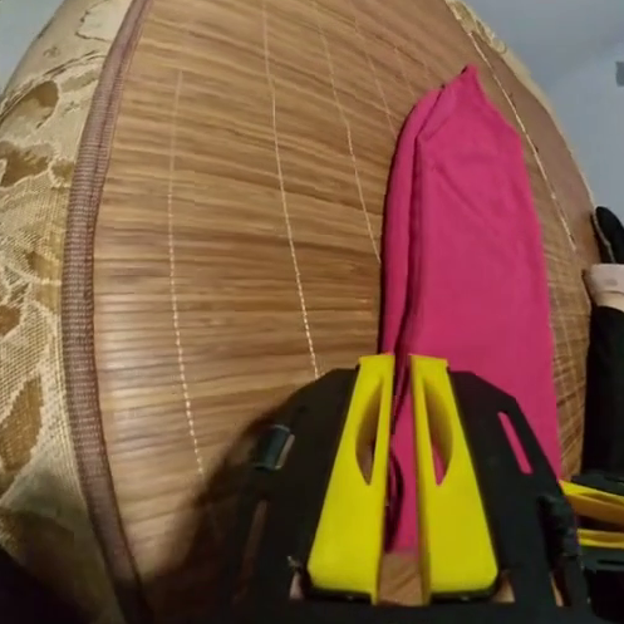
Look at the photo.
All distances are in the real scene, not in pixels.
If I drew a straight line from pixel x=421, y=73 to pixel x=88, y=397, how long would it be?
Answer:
roughly 57.7 cm
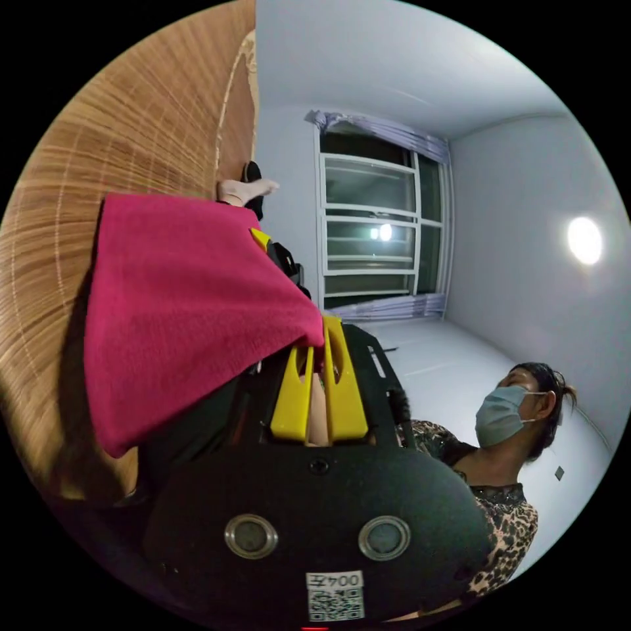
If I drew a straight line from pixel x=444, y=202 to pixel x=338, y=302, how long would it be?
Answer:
roughly 245.8 cm
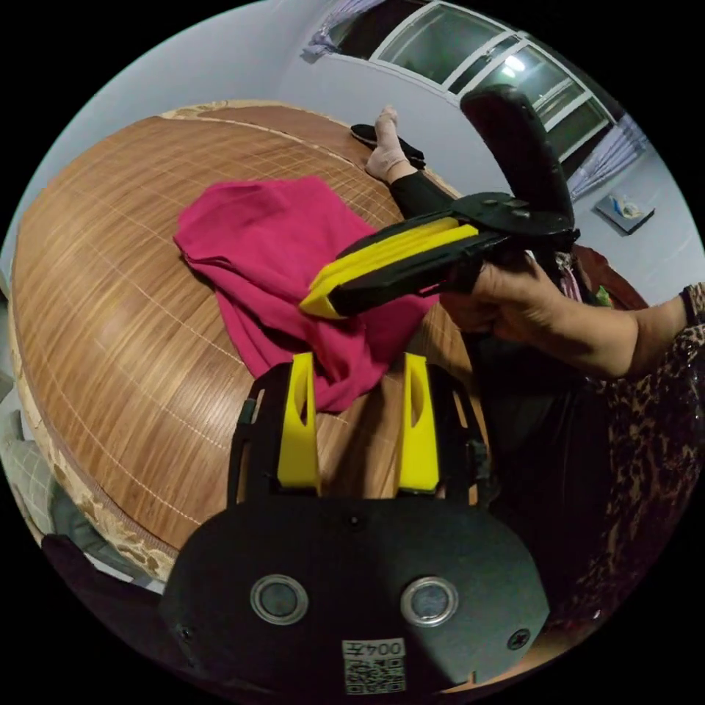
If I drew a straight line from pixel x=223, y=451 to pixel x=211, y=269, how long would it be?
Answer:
roughly 18.3 cm
